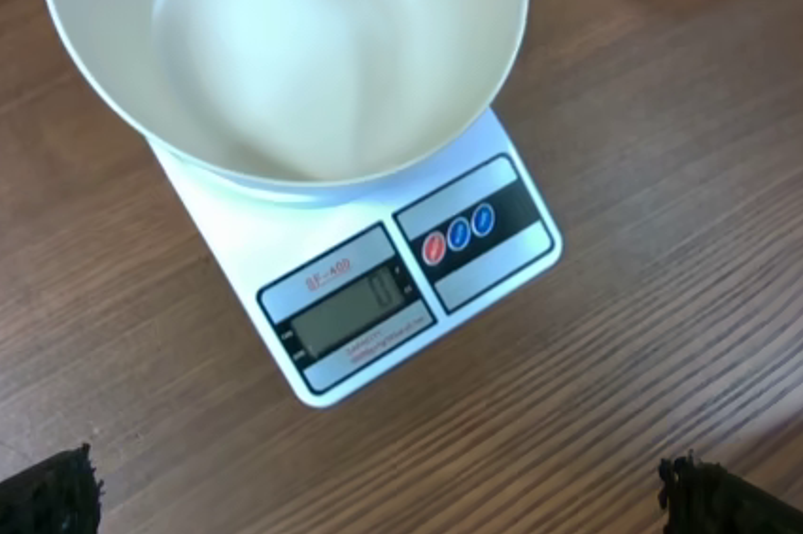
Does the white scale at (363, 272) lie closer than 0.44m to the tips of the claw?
Yes.
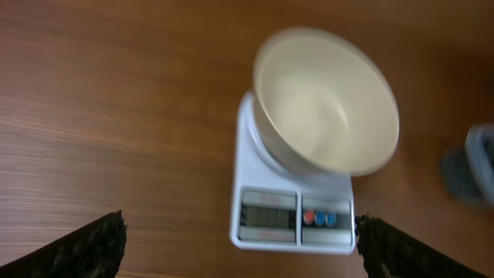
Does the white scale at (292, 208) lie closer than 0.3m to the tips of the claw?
Yes.
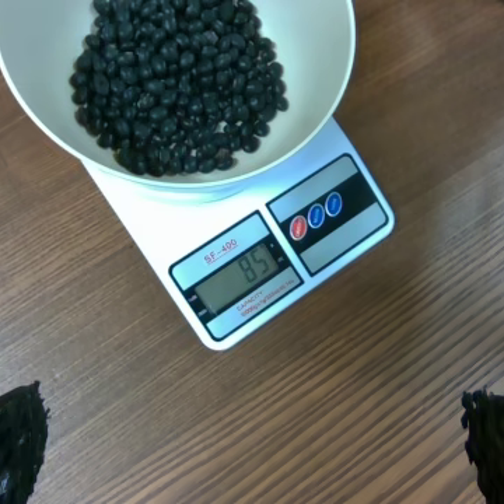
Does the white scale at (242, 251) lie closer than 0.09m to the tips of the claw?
No.
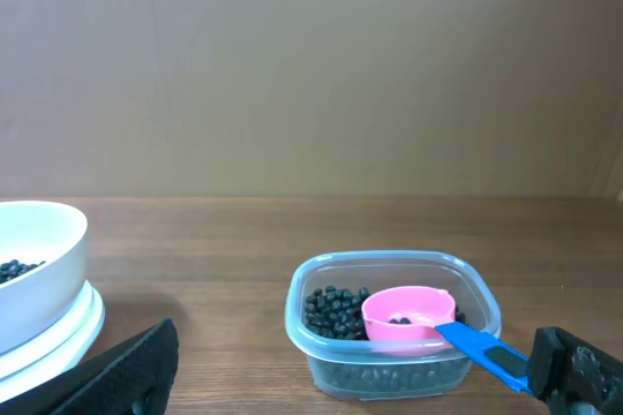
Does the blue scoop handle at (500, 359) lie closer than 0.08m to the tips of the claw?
No.
